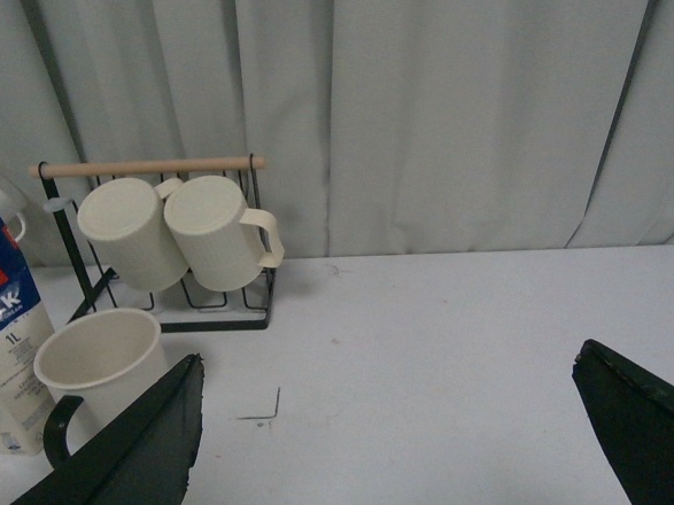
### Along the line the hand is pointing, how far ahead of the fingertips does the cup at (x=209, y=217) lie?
30.0 cm

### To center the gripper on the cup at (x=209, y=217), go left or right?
left

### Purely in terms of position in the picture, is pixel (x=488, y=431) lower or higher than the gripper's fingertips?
lower

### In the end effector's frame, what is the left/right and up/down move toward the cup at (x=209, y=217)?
left 12.1 cm, down 10.9 cm

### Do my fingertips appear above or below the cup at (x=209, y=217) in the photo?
below

